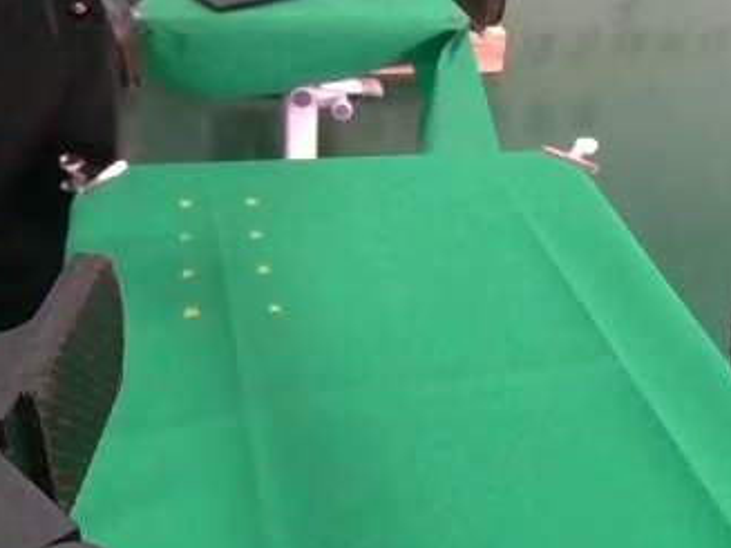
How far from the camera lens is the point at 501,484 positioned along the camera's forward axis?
2.294ft

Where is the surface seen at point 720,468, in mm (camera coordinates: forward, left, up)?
(713, -258, -140)

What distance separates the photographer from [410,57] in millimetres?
1492

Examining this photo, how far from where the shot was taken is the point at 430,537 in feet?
2.166

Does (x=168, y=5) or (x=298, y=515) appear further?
(x=168, y=5)

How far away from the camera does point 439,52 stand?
149.8 centimetres

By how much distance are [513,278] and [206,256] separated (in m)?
0.287

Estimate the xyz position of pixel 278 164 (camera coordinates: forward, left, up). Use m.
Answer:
(1.069, 0.095, 0.121)

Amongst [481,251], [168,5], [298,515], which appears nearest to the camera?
[298,515]

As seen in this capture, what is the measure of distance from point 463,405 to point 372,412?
0.071m

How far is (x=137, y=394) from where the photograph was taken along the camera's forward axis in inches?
30.27

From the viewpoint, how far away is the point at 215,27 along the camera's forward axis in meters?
1.401

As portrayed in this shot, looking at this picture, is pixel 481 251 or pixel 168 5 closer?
pixel 481 251

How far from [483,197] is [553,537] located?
430mm

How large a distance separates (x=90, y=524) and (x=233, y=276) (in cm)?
29.1

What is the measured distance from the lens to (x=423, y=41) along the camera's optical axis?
1.475 m

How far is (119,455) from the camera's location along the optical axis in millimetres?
716

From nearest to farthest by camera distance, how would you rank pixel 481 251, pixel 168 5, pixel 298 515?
pixel 298 515
pixel 481 251
pixel 168 5

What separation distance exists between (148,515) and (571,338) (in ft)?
1.225

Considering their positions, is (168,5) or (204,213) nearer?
(204,213)

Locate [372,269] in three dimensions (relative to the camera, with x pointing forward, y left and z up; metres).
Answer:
(0.906, -0.006, 0.005)

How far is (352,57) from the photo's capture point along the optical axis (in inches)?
57.72

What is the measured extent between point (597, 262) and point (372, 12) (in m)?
0.694
